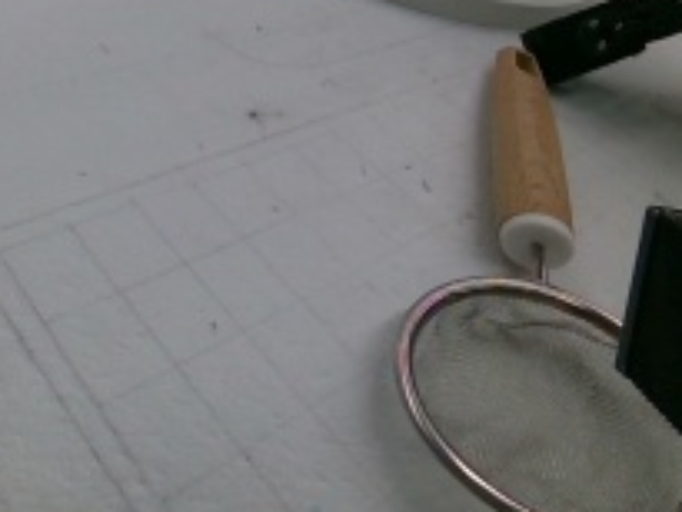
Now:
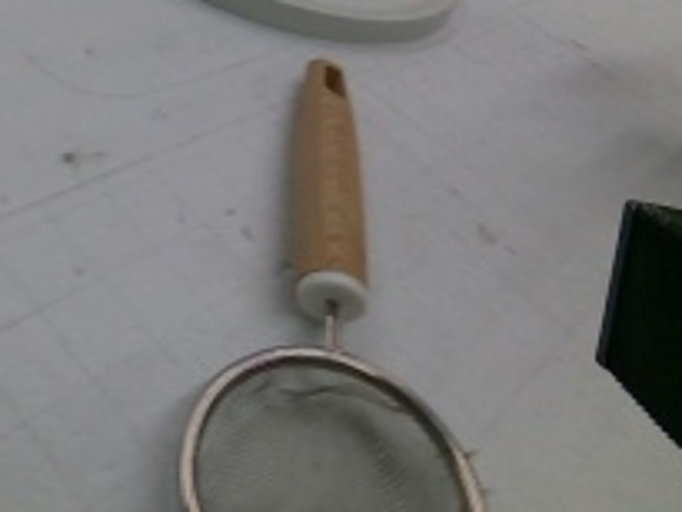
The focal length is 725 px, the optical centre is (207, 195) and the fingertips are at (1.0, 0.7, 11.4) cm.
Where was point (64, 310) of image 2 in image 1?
[267, 240]
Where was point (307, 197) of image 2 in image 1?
[507, 154]
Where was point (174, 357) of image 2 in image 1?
[374, 286]
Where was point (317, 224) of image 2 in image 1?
[519, 175]
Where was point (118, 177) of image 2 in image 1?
[300, 133]
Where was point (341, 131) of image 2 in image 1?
[536, 102]
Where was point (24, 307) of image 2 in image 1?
[230, 235]
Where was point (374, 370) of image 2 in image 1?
[580, 302]
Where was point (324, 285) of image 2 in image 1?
[530, 226]
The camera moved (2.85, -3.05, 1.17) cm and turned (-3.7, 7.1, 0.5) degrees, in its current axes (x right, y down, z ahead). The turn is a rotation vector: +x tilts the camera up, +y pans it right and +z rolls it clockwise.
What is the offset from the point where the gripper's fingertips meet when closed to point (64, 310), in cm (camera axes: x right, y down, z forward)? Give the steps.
Same point in image 1: (267, 240)
Lens distortion: small
Without the rotation = (267, 240) rotated by (3.7, -7.1, -0.5) degrees = (177, 193)
Shift in y = 193 − 310 = -117 px
Pixels from centre = 193 − 195 = -2 px
Depth = (focal length × move down − pixels from centre × move ahead) / shift = (725 × (-3.05) − (-2) × 1.17) / (-117) = (-2211.25 − (-2.34)) / (-117) = -2208.91 / (-117) = 18.9 cm
Right of the camera = (x − centre x) × depth / focal length = (64 − 207) × 18.9 / 725 = -3.7 cm
Down from the camera = (y − centre y) × depth / focal length = (310 − 195) × 18.9 / 725 = 3.0 cm
Offset = (right, down, depth) − fingertips = (-3.7, 3.0, 18.9) − (1.0, 0.7, 11.4) = (-4.7, 2.3, 7.5) cm
Between the fingers? no
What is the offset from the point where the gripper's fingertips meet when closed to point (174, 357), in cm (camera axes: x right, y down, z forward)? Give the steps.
Same point in image 1: (374, 286)
Lens distortion: small
Without the rotation = (374, 286) rotated by (3.7, -7.1, -0.5) degrees = (281, 236)
Shift in y = 236 − 357 = -121 px
Pixels from centre = 236 − 195 = 41 px
Depth = (focal length × move down − pixels from centre × move ahead) / shift = (725 × (-3.05) − 41 × 1.17) / (-121) = (-2211.25 − 47.97) / (-121) = -2259.22 / (-121) = 18.7 cm
Right of the camera = (x − centre x) × depth / focal length = (174 − 207) × 18.7 / 725 = -0.9 cm
Down from the camera = (y − centre y) × depth / focal length = (357 − 195) × 18.7 / 725 = 4.2 cm
Offset = (right, down, depth) − fingertips = (-0.9, 4.2, 18.7) − (1.0, 0.7, 11.4) = (-1.9, 3.5, 7.3) cm
Between the fingers? no
